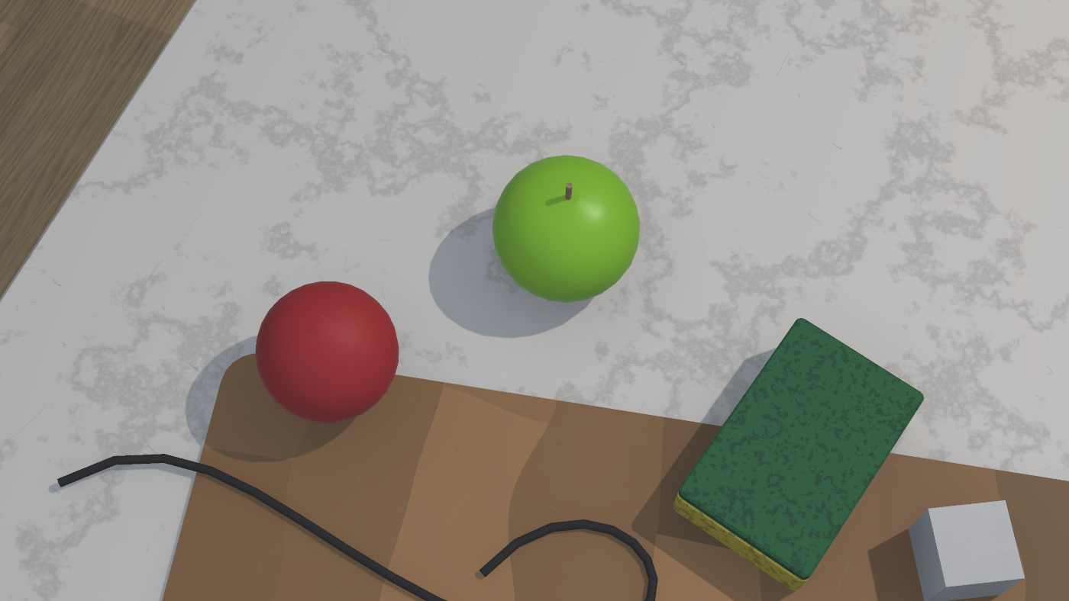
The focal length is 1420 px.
Tell me the distance from the camera to the ball at <327, 351>. 54.0 centimetres.
Which of the two, the block at <965, 551> or the spot at <961, 113>, is further from the camera? The spot at <961, 113>.
Is the sponge at <797, 453> out past 100 centimetres from the camera? Return a boolean. False
Estimate the camera's range to the spot at <918, 538>. 55.9 centimetres.
What distance is the spot at <333, 409> from the camera at? 55.1 centimetres.
If I'm looking through this camera, how far away is the spot at <691, 507>? 55.4 centimetres.
What is the distance between the spot at <831, 460> and the block at <965, 551>, measured point to point? 6.0 centimetres.
